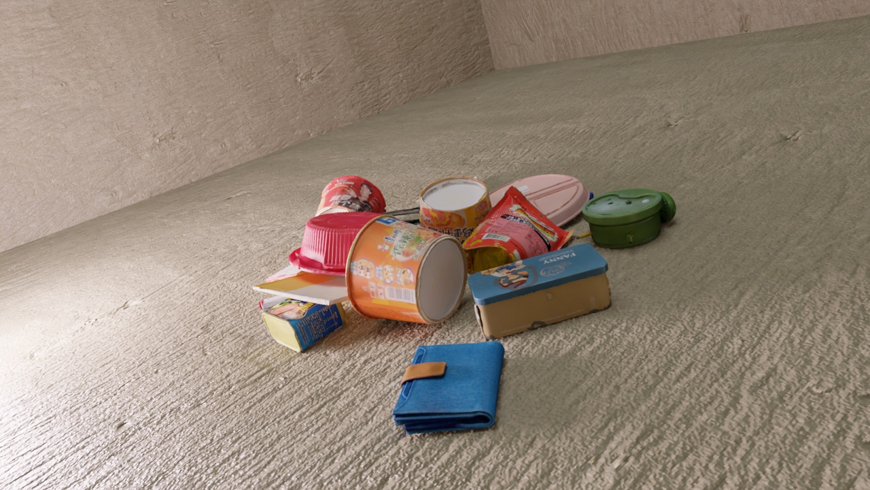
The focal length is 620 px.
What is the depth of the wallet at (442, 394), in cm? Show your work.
Endpoints: (400, 389), (499, 389)
Real span ≈ 10.6 cm
Span in pixels = 499 - 400 = 99 px
Distance from the camera = focal length · real span / span in pixels = 620 · 10.6 / 99 = 66.4 cm
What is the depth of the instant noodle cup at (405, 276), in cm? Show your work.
Endpoints: (345, 271), (467, 271)
Real span ≈ 16.7 cm
Span in pixels = 467 - 345 = 122 px
Distance from the camera = focal length · real span / span in pixels = 620 · 16.7 / 122 = 84.9 cm
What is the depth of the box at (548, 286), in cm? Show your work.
Endpoints: (474, 309), (607, 271)
Real span ≈ 17.5 cm
Span in pixels = √((607 - 474)² + (309 - 271)²) = 138 px
Distance from the camera = focal length · real span / span in pixels = 620 · 17.5 / 138 = 78.6 cm
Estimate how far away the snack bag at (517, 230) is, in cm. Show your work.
Endpoints: (530, 202), (470, 274)
Real span ≈ 14.1 cm
Span in pixels = √((530 - 470)² + (274 - 202)²) = 94 px
Distance from the camera = focal length · real span / span in pixels = 620 · 14.1 / 94 = 93.0 cm
